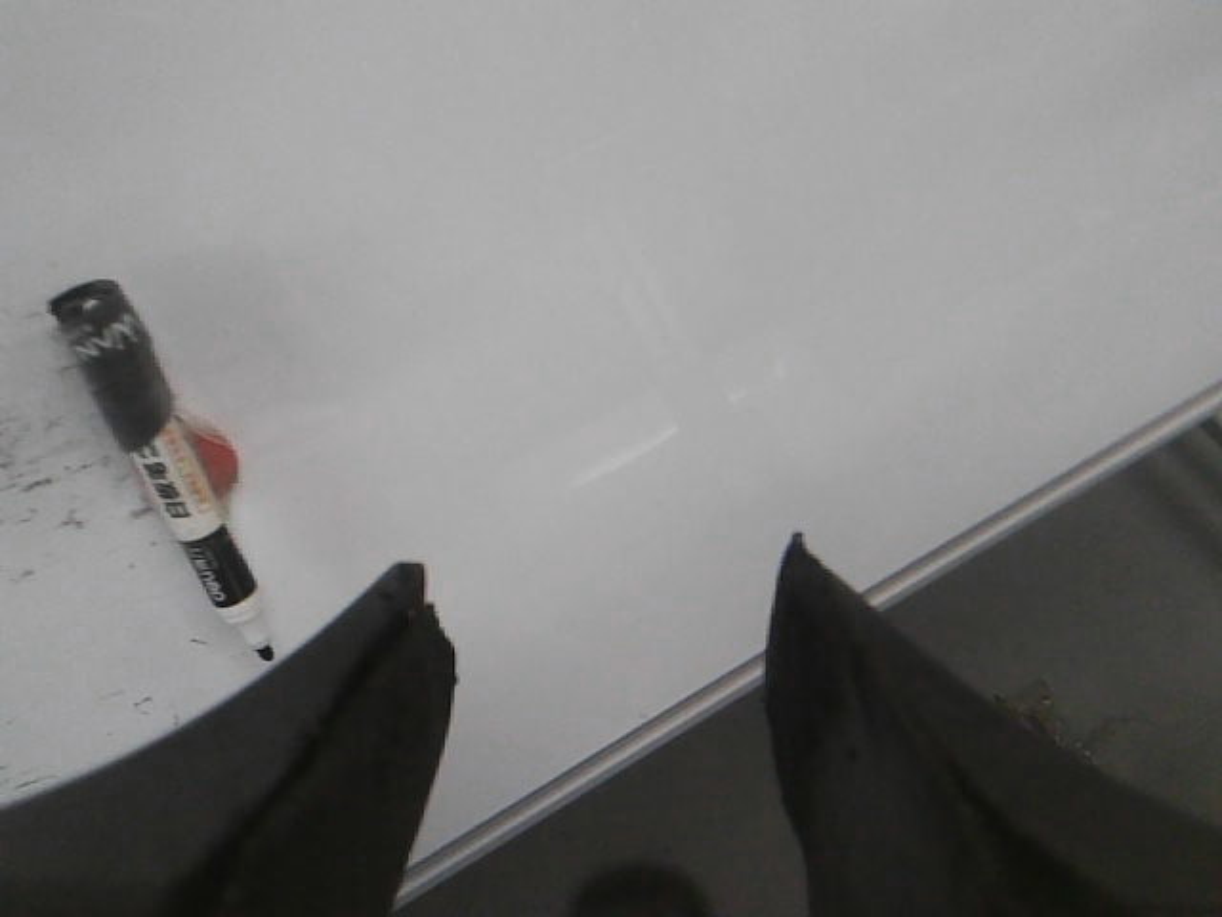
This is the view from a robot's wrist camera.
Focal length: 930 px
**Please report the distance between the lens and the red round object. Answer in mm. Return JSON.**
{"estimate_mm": 297}

